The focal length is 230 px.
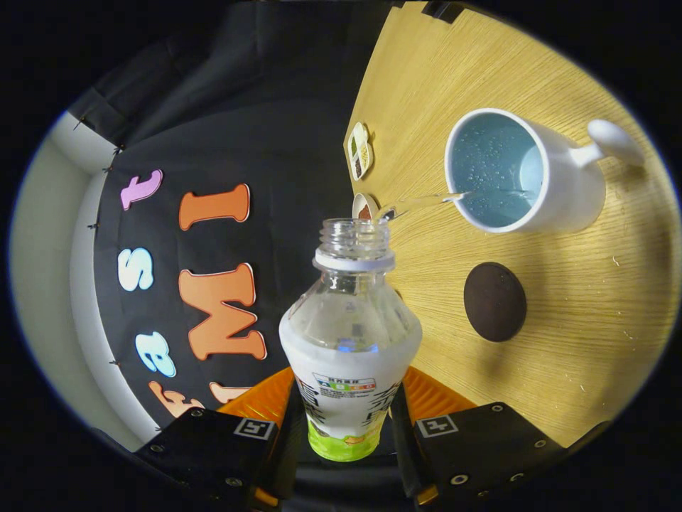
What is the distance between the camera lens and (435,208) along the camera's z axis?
34.6cm

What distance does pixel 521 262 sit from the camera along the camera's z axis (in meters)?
0.19

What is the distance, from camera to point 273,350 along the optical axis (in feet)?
2.27

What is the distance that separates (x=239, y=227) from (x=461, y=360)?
77.8cm

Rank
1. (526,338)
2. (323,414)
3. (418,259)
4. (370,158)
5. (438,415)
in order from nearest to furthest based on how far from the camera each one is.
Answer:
(438,415) → (323,414) → (526,338) → (418,259) → (370,158)

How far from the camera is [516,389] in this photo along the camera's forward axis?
0.18 metres

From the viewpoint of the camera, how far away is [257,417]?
0.241 feet

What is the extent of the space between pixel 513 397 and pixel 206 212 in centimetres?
101.9

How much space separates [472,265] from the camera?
27.8 centimetres

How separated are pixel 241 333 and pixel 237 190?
59.3cm

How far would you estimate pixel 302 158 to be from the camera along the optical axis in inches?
32.60

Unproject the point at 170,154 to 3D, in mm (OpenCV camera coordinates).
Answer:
(-832, -578, 800)

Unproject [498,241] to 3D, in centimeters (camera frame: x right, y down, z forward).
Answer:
(18.4, -2.2, 22.8)

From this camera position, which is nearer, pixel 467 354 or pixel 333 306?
pixel 333 306

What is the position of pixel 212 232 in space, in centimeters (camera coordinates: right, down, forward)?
(-46.7, -10.3, 75.0)

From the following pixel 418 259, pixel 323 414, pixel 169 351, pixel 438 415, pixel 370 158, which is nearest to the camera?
pixel 438 415

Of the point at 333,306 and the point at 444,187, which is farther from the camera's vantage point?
the point at 444,187

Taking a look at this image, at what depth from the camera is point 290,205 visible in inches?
31.04

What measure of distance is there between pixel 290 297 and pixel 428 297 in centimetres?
47.1

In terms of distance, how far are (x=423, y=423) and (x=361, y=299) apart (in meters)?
0.06

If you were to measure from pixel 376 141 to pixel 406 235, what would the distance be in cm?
29.2

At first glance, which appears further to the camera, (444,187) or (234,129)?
(234,129)

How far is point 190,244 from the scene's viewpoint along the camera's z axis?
2.413 feet
